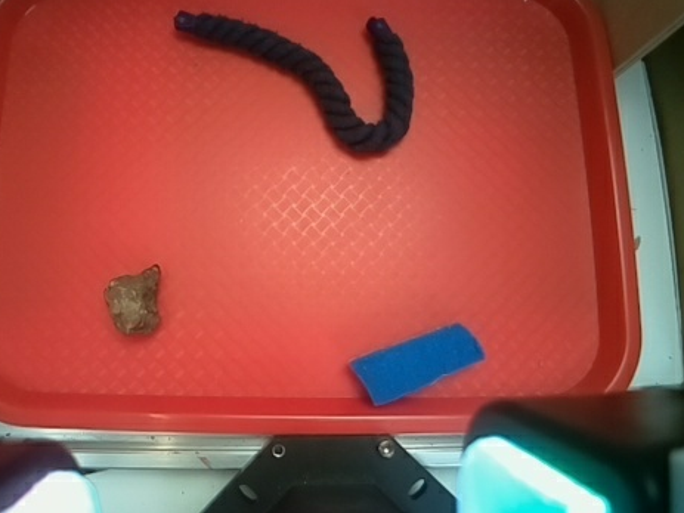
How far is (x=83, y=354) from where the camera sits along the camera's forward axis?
26.9 cm

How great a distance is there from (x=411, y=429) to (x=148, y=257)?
0.183 m

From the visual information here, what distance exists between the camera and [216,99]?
302mm

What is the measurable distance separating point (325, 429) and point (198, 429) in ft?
0.233

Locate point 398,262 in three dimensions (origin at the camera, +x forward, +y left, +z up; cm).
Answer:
(30.2, -3.4, -0.4)

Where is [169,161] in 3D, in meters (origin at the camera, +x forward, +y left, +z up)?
(0.292, 0.106, 0.059)

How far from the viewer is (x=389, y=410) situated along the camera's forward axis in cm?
27.7

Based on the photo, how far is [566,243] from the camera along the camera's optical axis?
1.042 ft

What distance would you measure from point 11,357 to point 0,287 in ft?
0.140

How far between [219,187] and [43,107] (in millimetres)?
126

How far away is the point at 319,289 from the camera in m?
0.293

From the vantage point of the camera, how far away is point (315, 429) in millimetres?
268

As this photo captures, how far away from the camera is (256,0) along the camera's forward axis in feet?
1.033

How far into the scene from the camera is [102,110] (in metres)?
0.292

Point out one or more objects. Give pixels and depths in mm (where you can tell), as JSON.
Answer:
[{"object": "blue sponge", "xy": [415, 361], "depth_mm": 282}, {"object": "red tray", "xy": [279, 410], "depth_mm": 269}, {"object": "rock", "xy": [135, 300], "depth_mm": 248}, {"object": "navy rope", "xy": [325, 76]}]
